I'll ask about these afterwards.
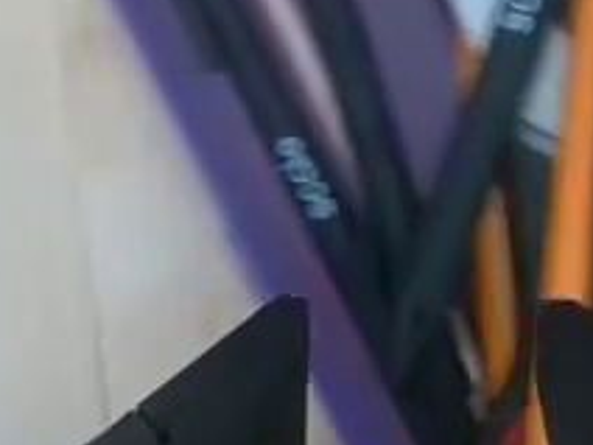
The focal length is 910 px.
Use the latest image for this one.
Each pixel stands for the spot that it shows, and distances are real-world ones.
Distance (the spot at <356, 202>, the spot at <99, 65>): 69 mm
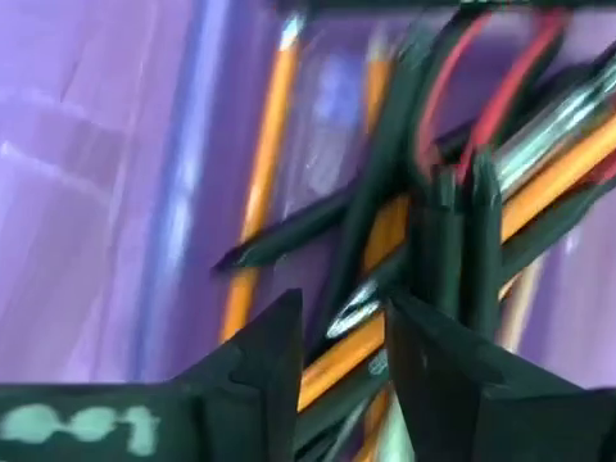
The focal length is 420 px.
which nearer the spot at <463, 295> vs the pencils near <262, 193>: The spot at <463, 295>
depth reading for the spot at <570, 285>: 147 mm
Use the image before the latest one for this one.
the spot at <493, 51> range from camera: 169 mm
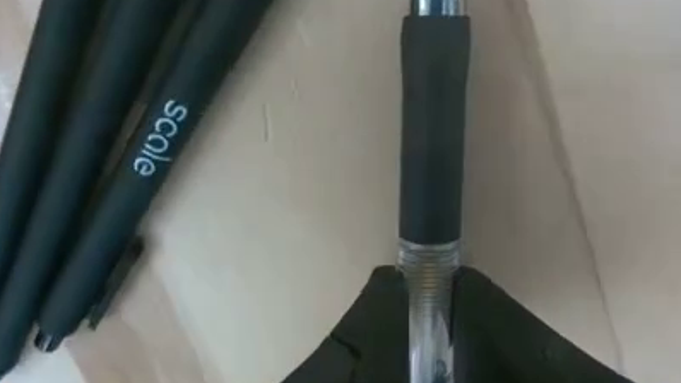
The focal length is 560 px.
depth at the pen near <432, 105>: 91 mm
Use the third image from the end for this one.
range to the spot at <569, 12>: 172 mm
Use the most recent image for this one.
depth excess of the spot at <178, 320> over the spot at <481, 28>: 38 mm
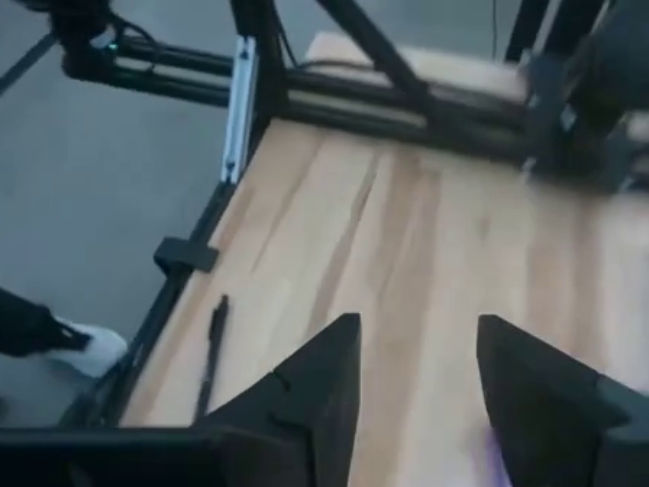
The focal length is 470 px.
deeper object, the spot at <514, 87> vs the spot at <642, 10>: The spot at <514, 87>
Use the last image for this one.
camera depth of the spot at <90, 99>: 1919 mm
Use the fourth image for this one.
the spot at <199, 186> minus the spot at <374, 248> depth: 1156 mm
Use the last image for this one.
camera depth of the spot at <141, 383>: 422 mm
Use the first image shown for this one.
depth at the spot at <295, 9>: 193 mm
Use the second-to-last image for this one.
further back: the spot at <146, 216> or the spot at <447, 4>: The spot at <146, 216>
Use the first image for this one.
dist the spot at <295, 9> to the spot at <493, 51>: 46 mm
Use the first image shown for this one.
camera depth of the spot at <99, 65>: 207 mm
